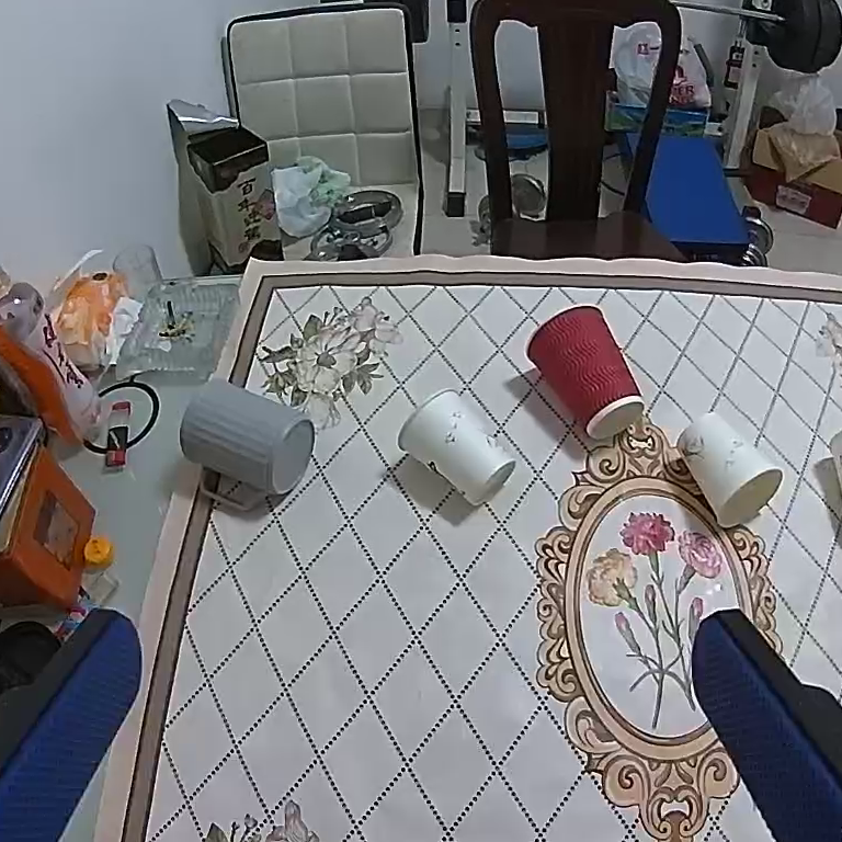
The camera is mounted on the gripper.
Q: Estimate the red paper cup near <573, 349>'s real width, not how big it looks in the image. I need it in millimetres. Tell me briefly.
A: The estimated width of the red paper cup near <573, 349> is 76 millimetres.
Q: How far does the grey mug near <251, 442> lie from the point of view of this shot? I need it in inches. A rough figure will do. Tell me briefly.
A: From where the picture was taken, the grey mug near <251, 442> is about 23 inches away.
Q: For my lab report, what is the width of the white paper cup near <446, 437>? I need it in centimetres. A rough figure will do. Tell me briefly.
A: The white paper cup near <446, 437> is roughly 7 centimetres across.
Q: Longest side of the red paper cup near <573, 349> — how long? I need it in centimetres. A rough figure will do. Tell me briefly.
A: The longest visible dimension of the red paper cup near <573, 349> is 13 centimetres.
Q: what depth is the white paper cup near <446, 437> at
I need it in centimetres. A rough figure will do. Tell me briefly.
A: In this image, the depth of the white paper cup near <446, 437> is roughly 59 centimetres.
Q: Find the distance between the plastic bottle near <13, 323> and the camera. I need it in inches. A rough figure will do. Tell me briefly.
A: The distance from the camera to the plastic bottle near <13, 323> is 22 inches.
